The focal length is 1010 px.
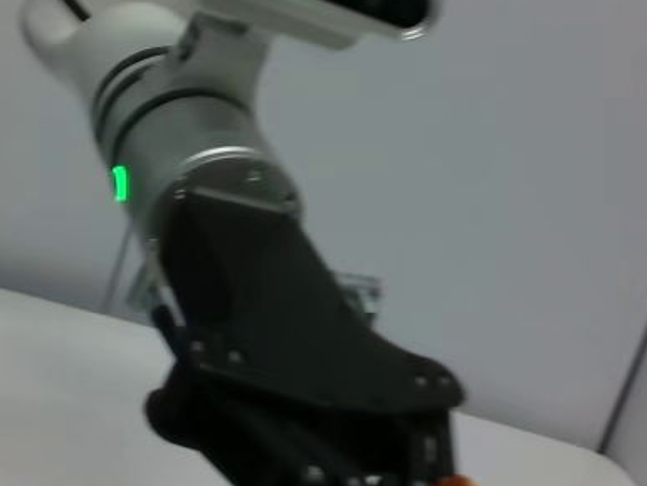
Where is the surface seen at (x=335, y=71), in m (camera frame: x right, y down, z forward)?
(0.009, -0.130, 0.765)

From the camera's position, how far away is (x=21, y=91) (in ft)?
2.41

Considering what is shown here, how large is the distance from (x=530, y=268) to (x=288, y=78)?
0.26m

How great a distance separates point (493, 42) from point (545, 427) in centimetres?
34.0

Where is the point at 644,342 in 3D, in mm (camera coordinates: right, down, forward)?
(273, 84, 888)

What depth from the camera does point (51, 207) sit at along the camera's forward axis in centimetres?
76.8

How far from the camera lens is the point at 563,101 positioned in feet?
2.64

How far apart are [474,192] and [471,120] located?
2.35 inches

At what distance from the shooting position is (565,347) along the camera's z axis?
0.88 m

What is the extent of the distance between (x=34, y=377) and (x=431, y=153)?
13.47 inches

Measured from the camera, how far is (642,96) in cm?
81.3

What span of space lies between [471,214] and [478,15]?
0.16m

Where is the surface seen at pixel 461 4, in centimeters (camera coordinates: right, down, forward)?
(10.4, -18.1, 76.5)

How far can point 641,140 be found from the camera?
826mm

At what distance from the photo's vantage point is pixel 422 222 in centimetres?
81.8

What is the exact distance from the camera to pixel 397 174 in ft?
2.63

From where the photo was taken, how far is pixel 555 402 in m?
0.89

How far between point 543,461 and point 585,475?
40 millimetres
